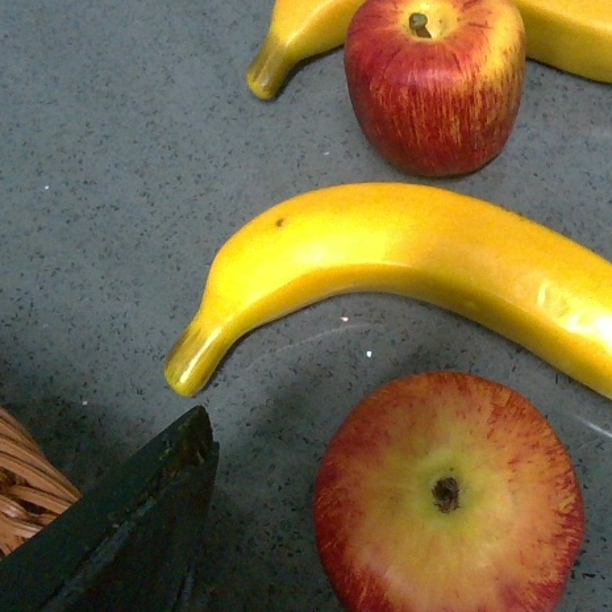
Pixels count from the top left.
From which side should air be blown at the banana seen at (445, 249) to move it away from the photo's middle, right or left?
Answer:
left
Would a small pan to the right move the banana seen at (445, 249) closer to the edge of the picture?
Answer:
no
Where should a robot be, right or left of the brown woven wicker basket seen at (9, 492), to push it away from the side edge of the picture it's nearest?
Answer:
left
